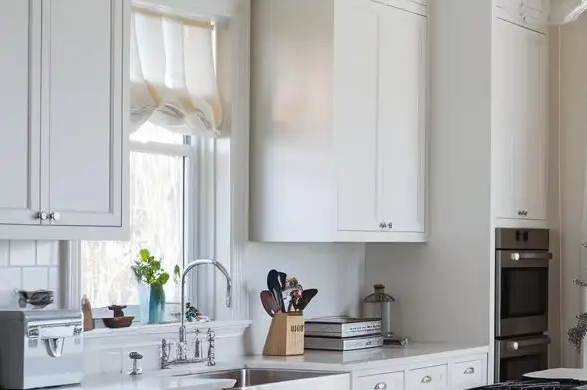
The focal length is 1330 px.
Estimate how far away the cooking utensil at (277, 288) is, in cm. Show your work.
Edge pixels: (277, 270), (276, 310)
True size ≈ 16.8 cm
Size in the image = √((277 - 276)² + (310 - 270)²) = 40 px
Distance = focal length × true size / size in the image = 1330 × 16.8 / 40 = 558.6 cm
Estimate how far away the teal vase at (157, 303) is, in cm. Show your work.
Edge pixels: (158, 283), (157, 324)
True size ≈ 15.5 cm
Size in the image = √((158 - 157)² + (324 - 283)²) = 41 px
Distance = focal length × true size / size in the image = 1330 × 15.5 / 41 = 502.8 cm
